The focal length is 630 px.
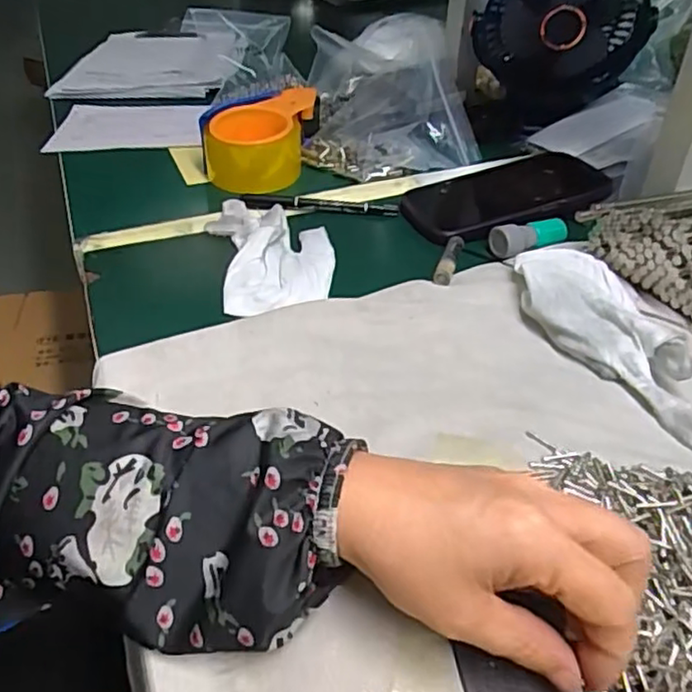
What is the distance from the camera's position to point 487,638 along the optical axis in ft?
0.83

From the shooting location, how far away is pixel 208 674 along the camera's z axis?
10.43 inches

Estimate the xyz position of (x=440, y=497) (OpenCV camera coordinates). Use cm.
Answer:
(3.4, 5.6, 25.3)

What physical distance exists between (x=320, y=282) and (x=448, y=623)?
260 mm

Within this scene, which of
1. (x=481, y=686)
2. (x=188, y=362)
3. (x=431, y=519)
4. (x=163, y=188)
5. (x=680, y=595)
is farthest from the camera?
(x=163, y=188)

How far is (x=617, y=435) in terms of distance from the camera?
0.38 meters

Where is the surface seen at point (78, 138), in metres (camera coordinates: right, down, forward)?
(-0.300, -0.233, 0.663)

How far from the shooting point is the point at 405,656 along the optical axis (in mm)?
279

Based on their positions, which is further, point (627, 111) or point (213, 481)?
point (627, 111)

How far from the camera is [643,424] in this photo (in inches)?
14.95

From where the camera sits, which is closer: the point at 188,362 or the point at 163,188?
the point at 188,362

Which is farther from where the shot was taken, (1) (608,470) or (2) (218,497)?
(1) (608,470)

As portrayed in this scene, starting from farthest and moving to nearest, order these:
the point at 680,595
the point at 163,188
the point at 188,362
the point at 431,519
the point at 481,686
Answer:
1. the point at 163,188
2. the point at 188,362
3. the point at 680,595
4. the point at 481,686
5. the point at 431,519

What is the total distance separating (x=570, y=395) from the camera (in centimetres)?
39.4

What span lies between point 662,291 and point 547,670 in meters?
0.29

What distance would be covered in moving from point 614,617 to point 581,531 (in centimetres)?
2.9

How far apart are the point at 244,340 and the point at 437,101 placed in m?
0.39

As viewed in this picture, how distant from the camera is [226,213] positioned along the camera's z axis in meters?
0.53

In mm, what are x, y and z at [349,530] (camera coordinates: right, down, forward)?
(0, 68, 251)

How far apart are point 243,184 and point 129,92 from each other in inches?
11.57

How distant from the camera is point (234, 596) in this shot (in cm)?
24.9

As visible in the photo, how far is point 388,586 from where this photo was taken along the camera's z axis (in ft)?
0.83

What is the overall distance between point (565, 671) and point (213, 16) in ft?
2.47
